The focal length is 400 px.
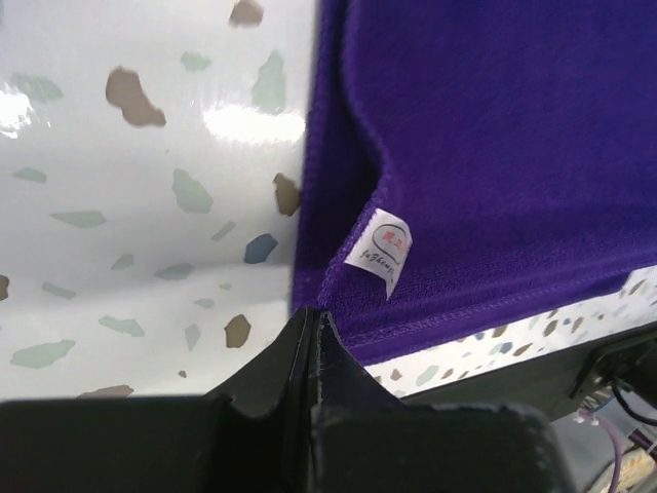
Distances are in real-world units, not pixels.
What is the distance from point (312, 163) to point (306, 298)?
0.218ft

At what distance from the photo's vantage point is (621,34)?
188mm

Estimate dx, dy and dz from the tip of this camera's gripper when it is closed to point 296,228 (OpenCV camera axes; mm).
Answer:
(-8, -33, 23)

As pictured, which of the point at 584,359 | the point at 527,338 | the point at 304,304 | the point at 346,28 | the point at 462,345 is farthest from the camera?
the point at 584,359

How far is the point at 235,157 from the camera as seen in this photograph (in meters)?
0.144

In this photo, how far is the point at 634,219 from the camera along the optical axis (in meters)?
0.268

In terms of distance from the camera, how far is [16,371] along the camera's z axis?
0.150 m

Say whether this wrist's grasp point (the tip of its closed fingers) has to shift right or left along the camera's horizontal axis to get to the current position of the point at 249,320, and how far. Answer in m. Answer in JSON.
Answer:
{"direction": "left", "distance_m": 0.032}

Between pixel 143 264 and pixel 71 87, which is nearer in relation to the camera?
pixel 71 87

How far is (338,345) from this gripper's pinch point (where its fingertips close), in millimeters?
46

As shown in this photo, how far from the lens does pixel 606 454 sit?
2.266 feet

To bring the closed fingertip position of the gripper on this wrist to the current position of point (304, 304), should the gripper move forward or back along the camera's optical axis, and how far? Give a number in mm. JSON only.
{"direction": "forward", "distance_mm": 46}

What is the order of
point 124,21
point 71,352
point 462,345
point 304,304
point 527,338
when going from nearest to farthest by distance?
point 124,21 < point 71,352 < point 304,304 < point 462,345 < point 527,338

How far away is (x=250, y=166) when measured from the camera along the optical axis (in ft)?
0.486

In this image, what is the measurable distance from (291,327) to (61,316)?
0.092m

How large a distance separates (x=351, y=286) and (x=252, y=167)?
64 millimetres

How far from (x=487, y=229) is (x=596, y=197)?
90 millimetres

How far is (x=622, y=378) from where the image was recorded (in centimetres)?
44.0

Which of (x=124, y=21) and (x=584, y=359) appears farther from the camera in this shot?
(x=584, y=359)

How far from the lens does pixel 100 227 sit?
0.136 m

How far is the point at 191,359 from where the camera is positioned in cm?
18.5

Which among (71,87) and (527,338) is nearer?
(71,87)

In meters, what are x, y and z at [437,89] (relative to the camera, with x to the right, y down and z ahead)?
(0.041, -0.064, 0.160)

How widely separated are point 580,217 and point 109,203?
253mm

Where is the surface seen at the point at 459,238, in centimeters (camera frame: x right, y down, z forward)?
(6.4, -0.6, 20.5)

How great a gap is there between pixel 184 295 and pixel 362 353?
0.328ft

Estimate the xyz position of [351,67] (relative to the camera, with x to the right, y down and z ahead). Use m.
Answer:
(0.006, -0.065, 0.141)
